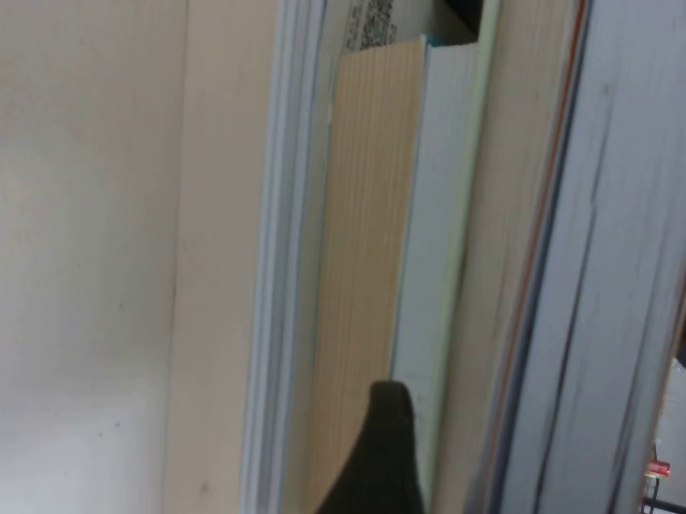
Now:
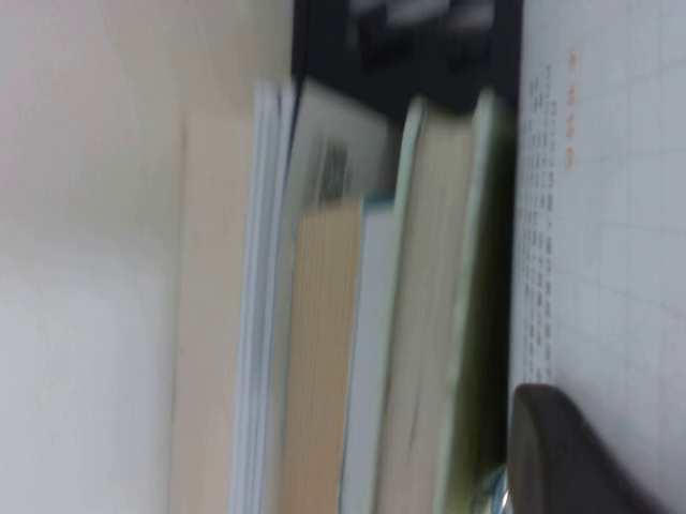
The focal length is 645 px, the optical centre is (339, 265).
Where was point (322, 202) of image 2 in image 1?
[364, 43]
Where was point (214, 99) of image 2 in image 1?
out of view
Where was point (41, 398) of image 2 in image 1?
out of view
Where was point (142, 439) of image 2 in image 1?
[130, 349]
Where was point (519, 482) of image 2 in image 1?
on the gripper
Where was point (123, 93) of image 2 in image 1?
out of view
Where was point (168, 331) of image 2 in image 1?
[162, 216]
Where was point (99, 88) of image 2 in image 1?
out of view
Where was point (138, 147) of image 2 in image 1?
out of view
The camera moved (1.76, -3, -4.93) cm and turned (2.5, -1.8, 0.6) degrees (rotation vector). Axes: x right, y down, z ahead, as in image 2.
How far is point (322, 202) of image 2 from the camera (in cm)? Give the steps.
Match in image 1: (364, 43)
Lens distortion: small
With the camera's turn undone = (364, 43) rotated by (-2.5, 1.8, -0.6) degrees = (382, 73)
Parallax in y = 73 - 202 = -129 px
Pixels from centre = 73 - 265 = -192 px
Depth = (focal length * move down - pixels from centre * move ahead) / parallax = (645 * (-3) - (-192) * (-4.93)) / (-129) = (-1935 - 946.56) / (-129) = -2881.56 / (-129) = 22.3 cm
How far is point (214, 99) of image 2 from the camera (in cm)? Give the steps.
Match in image 1: out of view, so can't triangulate
Depth ~ 25.7 cm
